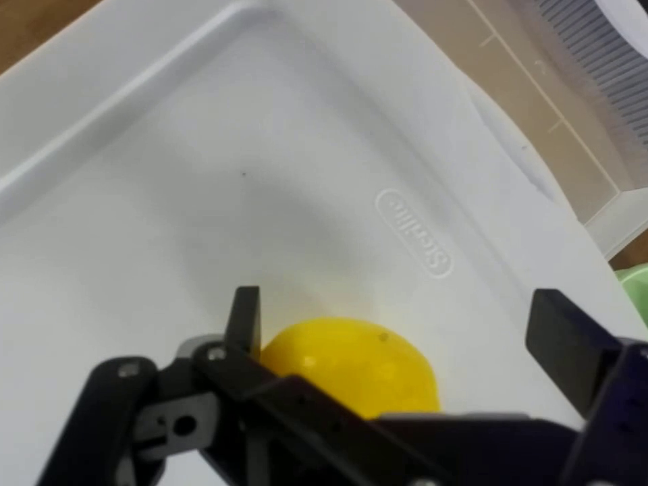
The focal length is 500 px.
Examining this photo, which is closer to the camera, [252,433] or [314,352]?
[252,433]

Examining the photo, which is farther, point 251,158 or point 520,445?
point 251,158

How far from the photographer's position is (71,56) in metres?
0.165

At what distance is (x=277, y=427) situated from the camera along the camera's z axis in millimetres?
88

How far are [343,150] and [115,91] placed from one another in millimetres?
82

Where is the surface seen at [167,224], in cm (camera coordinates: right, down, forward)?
(-5.6, -0.7, 17.4)

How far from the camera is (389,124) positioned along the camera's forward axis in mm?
184

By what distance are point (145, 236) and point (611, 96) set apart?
347 mm

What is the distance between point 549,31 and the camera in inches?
14.38

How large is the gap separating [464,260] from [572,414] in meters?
0.074

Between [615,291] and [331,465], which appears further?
[615,291]

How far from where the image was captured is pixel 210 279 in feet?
0.577

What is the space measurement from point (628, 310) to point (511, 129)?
0.273ft

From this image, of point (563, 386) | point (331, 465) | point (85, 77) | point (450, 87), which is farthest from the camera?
point (450, 87)

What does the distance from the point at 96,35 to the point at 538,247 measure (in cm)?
17.6

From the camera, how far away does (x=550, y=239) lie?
191 millimetres

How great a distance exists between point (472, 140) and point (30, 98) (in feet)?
0.513

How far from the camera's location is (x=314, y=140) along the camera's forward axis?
0.182 metres

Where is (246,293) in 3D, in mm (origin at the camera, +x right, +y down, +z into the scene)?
(-23, 15, 146)

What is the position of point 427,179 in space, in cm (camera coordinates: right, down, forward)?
(3.8, -2.4, 18.6)

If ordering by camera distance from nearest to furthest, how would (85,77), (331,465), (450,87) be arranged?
(331,465), (85,77), (450,87)

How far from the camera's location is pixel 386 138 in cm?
18.4

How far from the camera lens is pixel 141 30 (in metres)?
0.169
